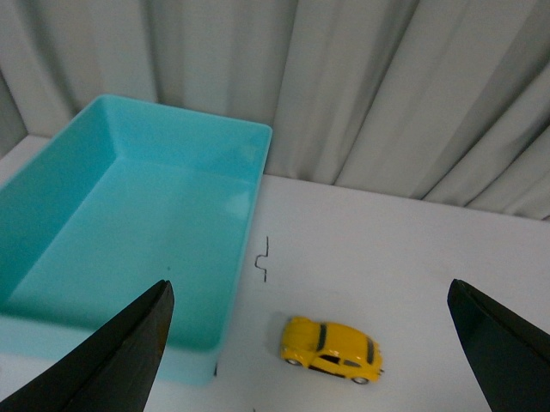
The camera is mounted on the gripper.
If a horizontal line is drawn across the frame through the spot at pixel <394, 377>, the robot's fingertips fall above it.
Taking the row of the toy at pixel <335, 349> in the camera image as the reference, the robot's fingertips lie above it.
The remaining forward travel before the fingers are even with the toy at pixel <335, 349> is 141 millimetres.
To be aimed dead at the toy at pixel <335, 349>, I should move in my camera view down.
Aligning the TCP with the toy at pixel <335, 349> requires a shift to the right.
